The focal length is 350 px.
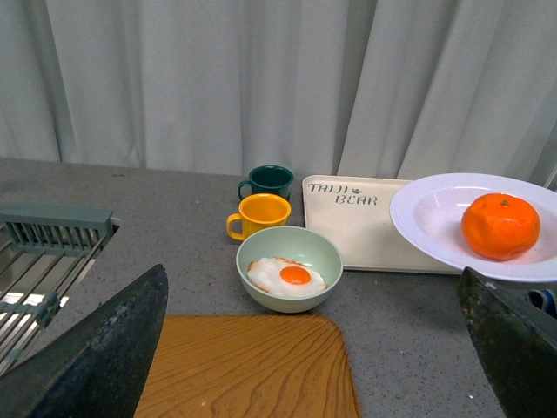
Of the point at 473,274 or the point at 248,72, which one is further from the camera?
the point at 248,72

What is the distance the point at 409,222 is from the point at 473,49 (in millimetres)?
345

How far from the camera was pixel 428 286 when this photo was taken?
1.601 ft

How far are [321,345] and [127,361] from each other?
0.333 meters

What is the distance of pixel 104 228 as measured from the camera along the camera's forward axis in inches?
22.71

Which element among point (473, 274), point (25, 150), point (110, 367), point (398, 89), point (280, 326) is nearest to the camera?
point (110, 367)

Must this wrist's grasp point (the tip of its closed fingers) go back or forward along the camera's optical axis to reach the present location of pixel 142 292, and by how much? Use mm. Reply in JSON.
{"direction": "back", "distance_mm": 18}

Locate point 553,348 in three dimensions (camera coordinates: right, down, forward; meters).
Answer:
(0.054, 0.026, 0.068)

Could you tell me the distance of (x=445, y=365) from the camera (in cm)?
38.4

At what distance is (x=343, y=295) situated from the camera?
0.466 metres

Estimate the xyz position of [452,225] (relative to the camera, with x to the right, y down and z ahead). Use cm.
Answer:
(24.1, 1.6, 47.9)

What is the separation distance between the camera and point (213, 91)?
24.70 inches

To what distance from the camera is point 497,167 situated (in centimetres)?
67.7

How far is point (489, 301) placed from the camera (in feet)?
0.278

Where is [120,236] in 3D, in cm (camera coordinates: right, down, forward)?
(-24.8, 3.5, 54.6)

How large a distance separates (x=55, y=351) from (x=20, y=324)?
52.2cm

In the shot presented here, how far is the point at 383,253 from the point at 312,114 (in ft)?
0.932

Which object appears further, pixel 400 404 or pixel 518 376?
pixel 400 404

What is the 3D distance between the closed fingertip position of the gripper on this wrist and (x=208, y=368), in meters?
0.295

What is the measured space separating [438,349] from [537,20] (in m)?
0.527

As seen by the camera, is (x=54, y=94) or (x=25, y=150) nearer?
(x=54, y=94)

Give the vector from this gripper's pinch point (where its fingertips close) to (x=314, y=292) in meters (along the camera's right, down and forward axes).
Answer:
(0.035, 0.078, 0.328)

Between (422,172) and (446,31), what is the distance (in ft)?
0.831

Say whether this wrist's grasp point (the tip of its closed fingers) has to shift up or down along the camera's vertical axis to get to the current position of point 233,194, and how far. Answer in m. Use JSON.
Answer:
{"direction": "up", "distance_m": 0.056}

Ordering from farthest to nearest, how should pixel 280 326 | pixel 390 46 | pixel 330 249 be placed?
pixel 390 46, pixel 330 249, pixel 280 326

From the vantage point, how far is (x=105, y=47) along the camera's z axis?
600mm

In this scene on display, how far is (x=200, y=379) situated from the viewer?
0.340 metres
